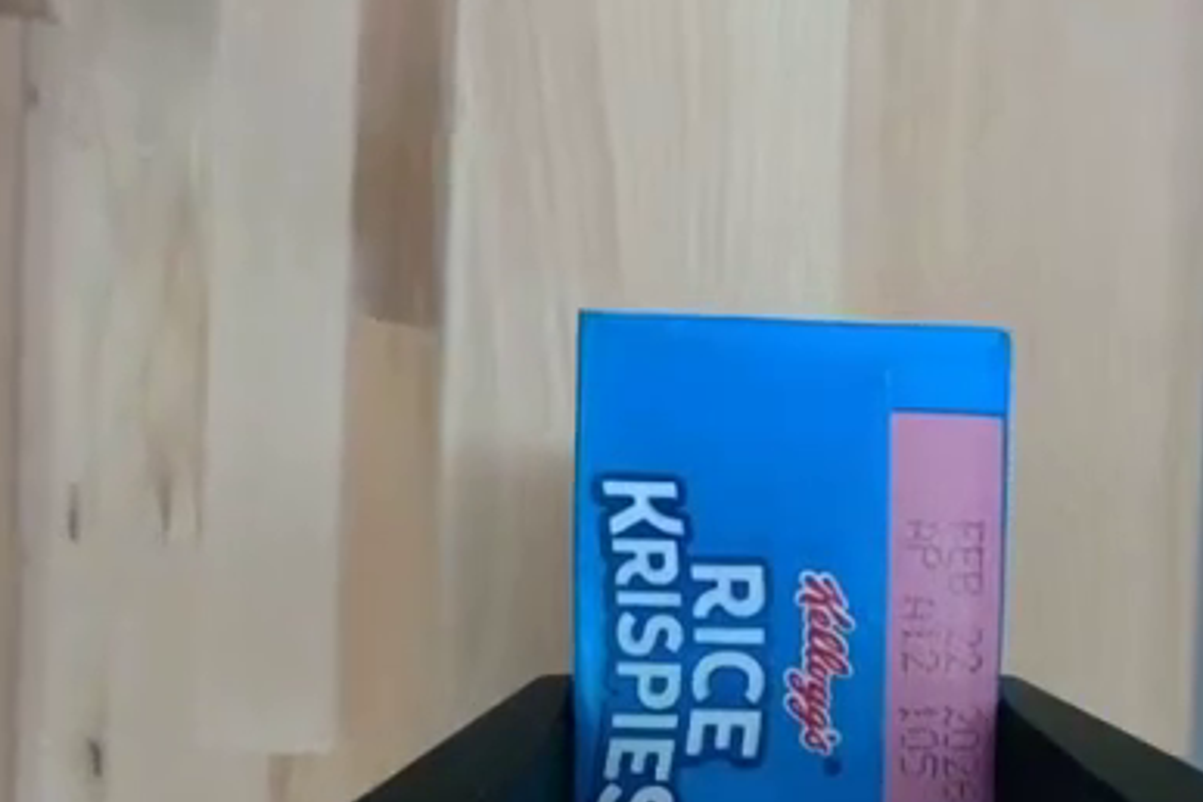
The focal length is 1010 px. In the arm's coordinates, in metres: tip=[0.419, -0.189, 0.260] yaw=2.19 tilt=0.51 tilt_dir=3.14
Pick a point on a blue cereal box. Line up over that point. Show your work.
Blue cereal box: at (788, 439)
Spot straight below the gripper: (784, 722)
Offset right in the picture ≈ -0.004 m
Offset up in the picture ≈ 0.029 m
Picture right, in the arm's axes = (cos(yaw), sin(yaw)) = (cos(2.19), sin(2.19)) = (-0.580, 0.814)
Picture up, in the arm's axes = (-sin(yaw), cos(yaw)) = (-0.814, -0.580)
Move = offset right × picture right + offset up × picture up = -0.004 × (-0.580, 0.814) + 0.029 × (-0.814, -0.580) = (-0.021, -0.020) m
Goal = tip + move = (0.419, -0.189) + (-0.021, -0.020) = (0.398, -0.209) m
Distance to move = √((-0.021)² + (-0.020)²) = 0.029 m
Lined up before moving (within 0.02 m)? 0.029 ≥ 0.02, so no
